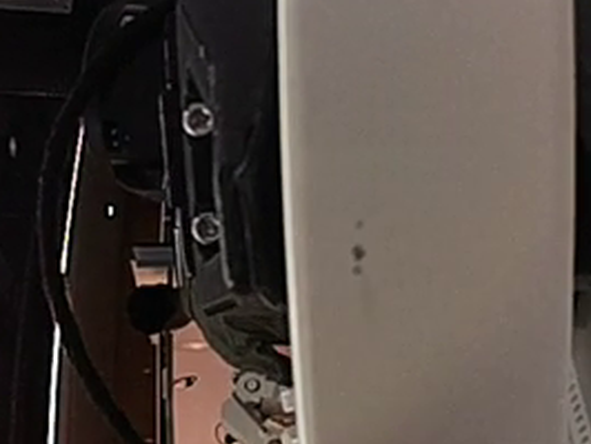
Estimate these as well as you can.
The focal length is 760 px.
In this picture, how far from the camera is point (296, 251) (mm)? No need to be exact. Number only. 76
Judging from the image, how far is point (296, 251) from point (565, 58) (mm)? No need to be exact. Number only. 32
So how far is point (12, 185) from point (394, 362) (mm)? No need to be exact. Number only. 4960
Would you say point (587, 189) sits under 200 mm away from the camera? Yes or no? Yes.
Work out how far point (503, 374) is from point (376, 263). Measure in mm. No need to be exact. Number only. 17
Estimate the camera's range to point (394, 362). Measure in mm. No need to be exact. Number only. 76
